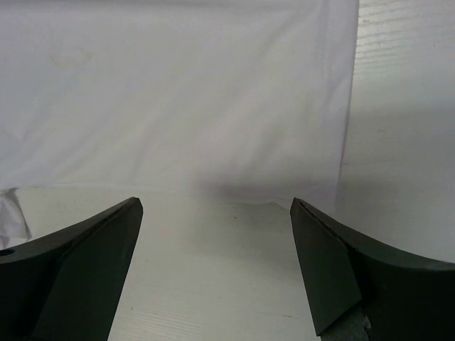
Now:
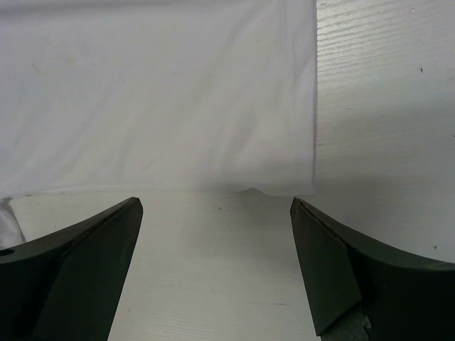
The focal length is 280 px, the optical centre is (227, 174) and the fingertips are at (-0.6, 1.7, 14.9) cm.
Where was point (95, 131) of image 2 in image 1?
[111, 128]
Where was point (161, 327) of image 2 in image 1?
[163, 328]
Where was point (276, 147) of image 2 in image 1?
[302, 159]
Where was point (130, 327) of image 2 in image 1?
[131, 326]
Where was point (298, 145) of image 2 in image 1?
[325, 157]
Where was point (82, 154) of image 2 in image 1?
[95, 151]
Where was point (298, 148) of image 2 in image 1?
[325, 160]
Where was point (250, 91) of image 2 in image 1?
[280, 102]
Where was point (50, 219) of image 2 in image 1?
[58, 212]
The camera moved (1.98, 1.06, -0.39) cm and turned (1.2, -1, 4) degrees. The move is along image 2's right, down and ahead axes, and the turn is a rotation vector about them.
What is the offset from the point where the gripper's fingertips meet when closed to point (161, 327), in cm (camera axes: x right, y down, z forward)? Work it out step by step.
In image 1: (163, 328)
Lens distortion: small
Corrected for the turn = (163, 328) rotated by (-1.2, 1, -4) degrees = (179, 339)
Disparity in x = 179 - 161 = 18 px
Pixels from centre = 179 - 227 = -48 px
Depth = (focal length * move right - pixels from centre * move ahead) / disparity = (280 * 1.98 - (-48) * (-0.39)) / 18 = (554.4 - 18.72) / 18 = 535.68 / 18 = 29.8 cm
Right of the camera: about -7.2 cm
Down from the camera: about 16.6 cm
Offset = (right, down, depth) - fingertips = (-7.2, 16.6, 29.8) - (-0.6, 1.7, 14.9) = (-6.6, 14.9, 14.9) cm
Between the fingers? no
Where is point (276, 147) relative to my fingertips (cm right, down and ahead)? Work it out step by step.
In image 1: (302, 159)
Lens distortion: small
Corrected for the turn = (302, 159) rotated by (-1.2, 1, -4) degrees = (306, 159)
Disparity in x = 306 - 276 = 30 px
Pixels from centre = 306 - 227 = 79 px
Depth = (focal length * move right - pixels from centre * move ahead) / disparity = (280 * 1.98 - 79 * (-0.39)) / 30 = (554.4 - (-30.81)) / 30 = 585.21 / 30 = 19.5 cm
Right of the camera = (x - centre x) * depth / focal length = (276 - 227) * 19.5 / 280 = 3.4 cm
Down from the camera = (y - centre y) * depth / focal length = (147 - 174) * 19.5 / 280 = -1.9 cm
Offset = (right, down, depth) - fingertips = (3.4, -1.9, 19.5) - (-0.6, 1.7, 14.9) = (4.0, -3.6, 4.6) cm
Between the fingers? no
